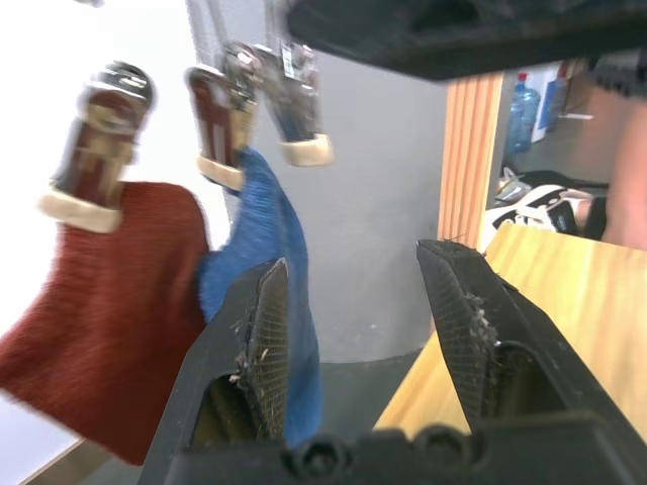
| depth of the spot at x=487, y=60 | 7.2 centimetres |
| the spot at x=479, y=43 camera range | 7.0 centimetres |
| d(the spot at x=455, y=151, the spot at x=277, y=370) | 33.7 centimetres |
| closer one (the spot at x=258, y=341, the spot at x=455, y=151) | the spot at x=258, y=341 |
